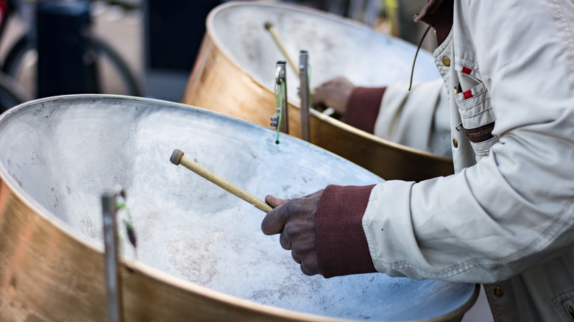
The maroon shirt cuff at (342, 231) appears at a camera distance of 3.5ft.
The picture puts the wooden drumstick at (218, 180) at a depth of 4.0ft.
The range from the camera to the second metal rod at (304, 94) is 4.6ft.
Going straight from the second metal rod at (304, 94) to the maroon shirt cuff at (342, 231) covers 1.3ft.
